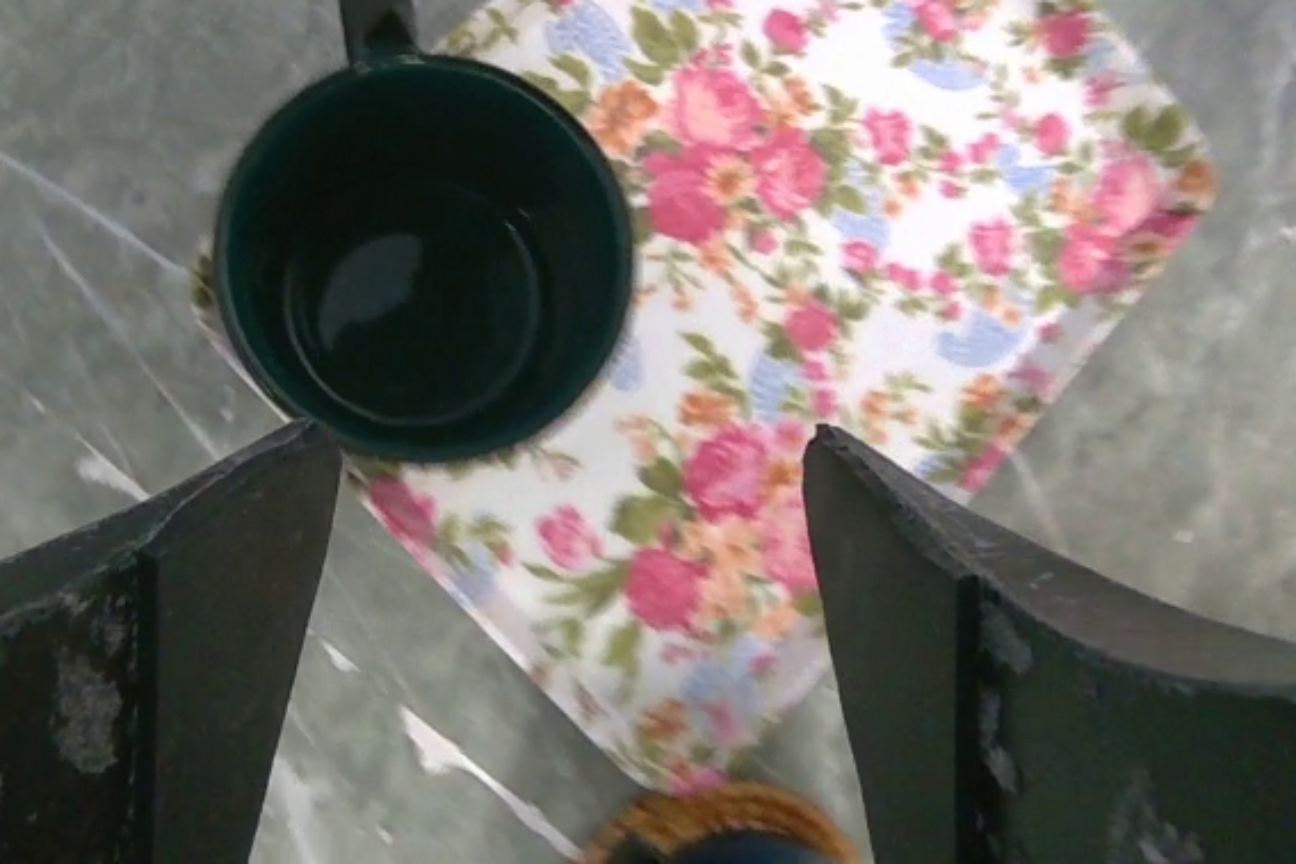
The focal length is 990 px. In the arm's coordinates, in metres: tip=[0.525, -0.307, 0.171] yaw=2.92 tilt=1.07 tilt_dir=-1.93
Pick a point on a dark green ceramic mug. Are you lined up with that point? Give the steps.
Dark green ceramic mug: pixel (423, 256)
Where the gripper would land if lowered vertically: (502, 453)
Gap right in the picture ~ -0.014 m
Gap up in the picture ~ 0.058 m
Picture right, in the arm's axes = (cos(yaw), sin(yaw)) = (cos(2.92), sin(2.92)) = (-0.976, 0.220)
Picture up, in the arm's axes = (-sin(yaw), cos(yaw)) = (-0.220, -0.976)
Move = gap right * picture right + gap up * picture up = -0.014 * (-0.976, 0.220) + 0.058 * (-0.220, -0.976) = (0.001, -0.060) m
Goal = tip + move = (0.525, -0.307) + (0.001, -0.060) = (0.526, -0.367) m
Length of the move = sqrt(0.001**2 + (-0.060)**2) = 0.060 m
Lined up (within 0.02 m)? 0.060 >= 0.02, so no
